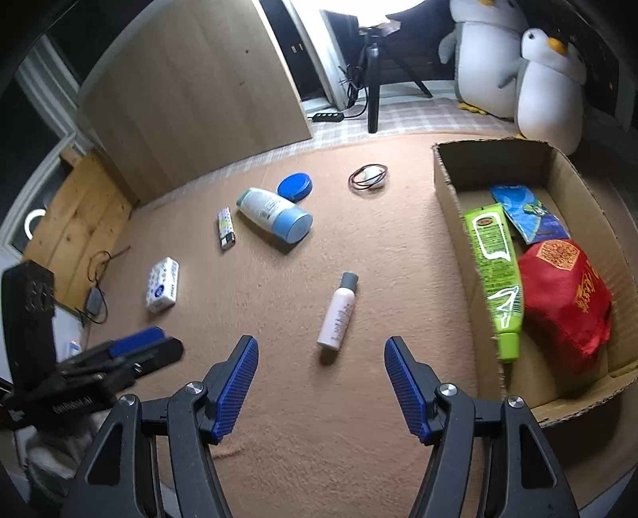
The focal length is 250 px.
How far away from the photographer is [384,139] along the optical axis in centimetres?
33.2

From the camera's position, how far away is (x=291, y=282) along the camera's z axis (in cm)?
26.4

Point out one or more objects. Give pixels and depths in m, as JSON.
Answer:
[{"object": "small pink bottle", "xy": [337, 310], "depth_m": 0.211}, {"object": "green tube", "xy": [497, 271], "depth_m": 0.167}, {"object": "tripod", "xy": [372, 83], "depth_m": 0.301}, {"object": "tissue pack", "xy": [163, 283], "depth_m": 0.308}, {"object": "wooden panel", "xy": [191, 100], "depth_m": 0.343}, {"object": "blue lid", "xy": [294, 187], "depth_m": 0.323}]

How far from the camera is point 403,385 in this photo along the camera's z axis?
0.086 meters

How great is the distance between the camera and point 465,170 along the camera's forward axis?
0.717 ft

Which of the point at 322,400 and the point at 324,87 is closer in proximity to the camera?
the point at 322,400

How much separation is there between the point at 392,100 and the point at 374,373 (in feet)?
1.649

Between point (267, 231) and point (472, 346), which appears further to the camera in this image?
point (267, 231)

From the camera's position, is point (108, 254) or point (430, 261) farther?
point (108, 254)

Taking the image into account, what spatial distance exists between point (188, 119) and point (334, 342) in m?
0.507

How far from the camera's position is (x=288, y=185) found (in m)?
0.329

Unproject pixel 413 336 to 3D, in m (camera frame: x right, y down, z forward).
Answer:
(0.080, 0.051, 0.195)

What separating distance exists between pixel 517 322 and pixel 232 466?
11.33 inches

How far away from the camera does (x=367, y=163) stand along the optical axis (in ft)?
1.034

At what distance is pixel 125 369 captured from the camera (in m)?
0.108

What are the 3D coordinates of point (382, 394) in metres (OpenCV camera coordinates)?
(0.051, 0.097, 0.181)

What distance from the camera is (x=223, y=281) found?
0.301 m

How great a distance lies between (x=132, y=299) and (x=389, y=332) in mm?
460
